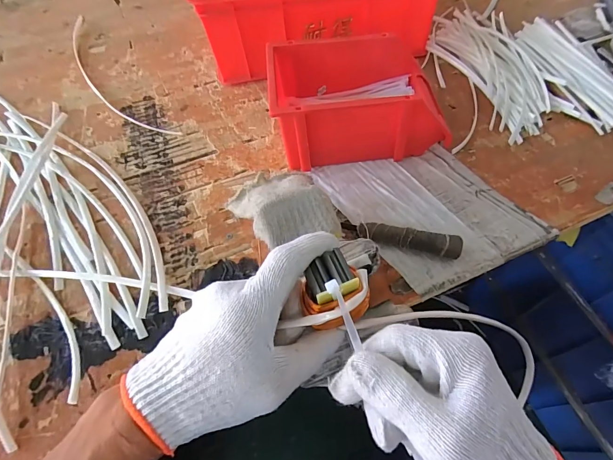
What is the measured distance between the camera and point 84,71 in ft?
2.322

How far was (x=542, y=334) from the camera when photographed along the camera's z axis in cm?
85.2

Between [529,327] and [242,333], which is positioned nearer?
[242,333]

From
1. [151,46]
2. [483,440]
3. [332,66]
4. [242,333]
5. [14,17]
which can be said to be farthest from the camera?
[14,17]

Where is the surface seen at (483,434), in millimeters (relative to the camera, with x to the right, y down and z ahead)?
(94, 108, 180)

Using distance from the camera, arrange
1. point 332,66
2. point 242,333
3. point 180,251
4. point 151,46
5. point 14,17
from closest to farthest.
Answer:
point 242,333
point 180,251
point 332,66
point 151,46
point 14,17

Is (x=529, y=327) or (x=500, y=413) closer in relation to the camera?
(x=500, y=413)

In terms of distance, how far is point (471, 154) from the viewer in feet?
1.763

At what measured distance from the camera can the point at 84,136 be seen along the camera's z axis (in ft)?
2.011

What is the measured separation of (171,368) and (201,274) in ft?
0.789

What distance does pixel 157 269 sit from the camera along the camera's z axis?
17.89 inches

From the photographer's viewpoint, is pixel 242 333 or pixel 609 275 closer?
pixel 242 333

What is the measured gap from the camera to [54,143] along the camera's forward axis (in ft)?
1.955

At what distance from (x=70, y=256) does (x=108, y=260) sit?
5.0cm

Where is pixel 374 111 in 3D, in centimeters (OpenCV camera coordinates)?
(8.9, -15.4, 45.4)

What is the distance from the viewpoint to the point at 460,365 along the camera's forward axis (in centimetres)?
20.1

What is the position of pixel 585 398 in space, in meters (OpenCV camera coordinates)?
(0.657, 0.397, 0.774)

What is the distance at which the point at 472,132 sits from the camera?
0.556m

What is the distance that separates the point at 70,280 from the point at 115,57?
47.9 centimetres

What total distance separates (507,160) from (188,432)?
53.4 centimetres

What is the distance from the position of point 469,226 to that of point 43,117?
70.3 cm

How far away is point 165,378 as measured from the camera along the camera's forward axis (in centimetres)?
22.8

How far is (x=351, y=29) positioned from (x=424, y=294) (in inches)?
18.58
